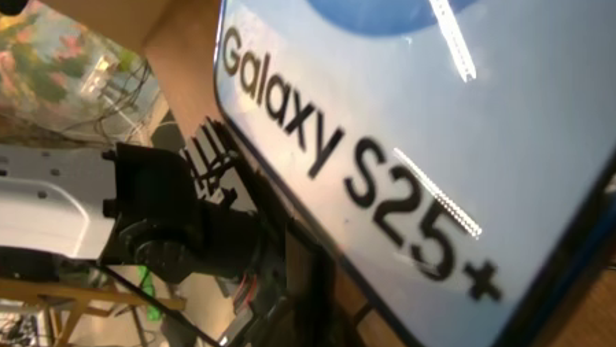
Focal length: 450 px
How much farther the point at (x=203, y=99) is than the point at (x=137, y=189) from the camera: 29.8 centimetres.
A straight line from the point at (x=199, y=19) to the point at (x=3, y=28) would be 205.9 centimetres long.
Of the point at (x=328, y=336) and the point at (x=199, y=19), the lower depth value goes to the point at (x=328, y=336).
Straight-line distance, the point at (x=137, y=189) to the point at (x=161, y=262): 5.9 centimetres.
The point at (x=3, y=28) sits 219.4 centimetres from the camera.
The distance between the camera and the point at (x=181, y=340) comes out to 180.0 centimetres.
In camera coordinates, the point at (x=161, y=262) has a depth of 33.5 centimetres.
